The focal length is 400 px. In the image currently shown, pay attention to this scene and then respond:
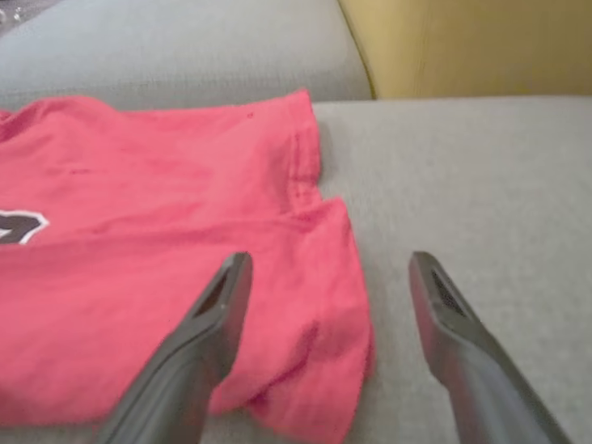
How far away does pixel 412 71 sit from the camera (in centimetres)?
44.2

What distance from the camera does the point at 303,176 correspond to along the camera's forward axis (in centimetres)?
21.1

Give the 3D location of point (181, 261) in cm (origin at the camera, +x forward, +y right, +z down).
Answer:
(16.3, -4.6, 1.6)

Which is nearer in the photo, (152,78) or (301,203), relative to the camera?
(301,203)

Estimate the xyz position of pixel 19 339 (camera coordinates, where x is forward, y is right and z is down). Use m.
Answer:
(0.138, -0.092, 0.039)

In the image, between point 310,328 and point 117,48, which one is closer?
point 310,328

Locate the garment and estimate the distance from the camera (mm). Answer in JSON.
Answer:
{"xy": [49, 289], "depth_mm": 160}

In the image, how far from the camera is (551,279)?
15.9 cm

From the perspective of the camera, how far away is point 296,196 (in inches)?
8.02

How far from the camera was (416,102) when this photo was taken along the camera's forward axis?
0.326m

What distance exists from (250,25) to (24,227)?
0.454 meters

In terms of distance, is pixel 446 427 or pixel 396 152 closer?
pixel 446 427

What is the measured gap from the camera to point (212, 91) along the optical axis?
1.579 ft

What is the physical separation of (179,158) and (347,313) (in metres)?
0.150

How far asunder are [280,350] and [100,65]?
19.22 inches

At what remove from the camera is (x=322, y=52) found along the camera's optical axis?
51.7 cm

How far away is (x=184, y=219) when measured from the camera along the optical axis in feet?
0.628

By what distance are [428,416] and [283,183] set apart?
0.418 feet
